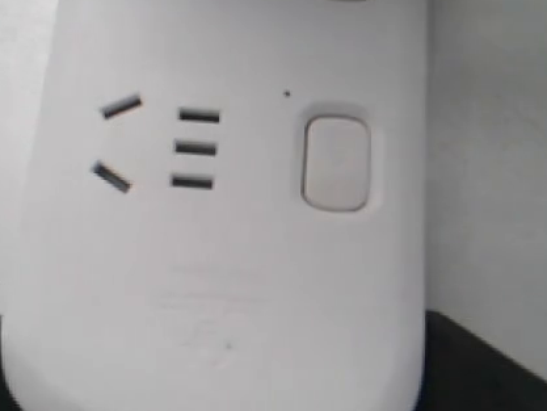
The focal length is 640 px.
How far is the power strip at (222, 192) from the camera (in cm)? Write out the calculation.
Real span ≈ 7.1 cm
Edge pixels: (28, 191), (422, 195)
Apparent span = √((422 - 28)² + (195 - 191)²) = 394 px
Depth = focal length · real span / apparent span = 640 · 7.1 / 394 = 11.5 cm
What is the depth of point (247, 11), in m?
0.125
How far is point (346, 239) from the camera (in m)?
0.111
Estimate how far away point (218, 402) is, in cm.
10.1
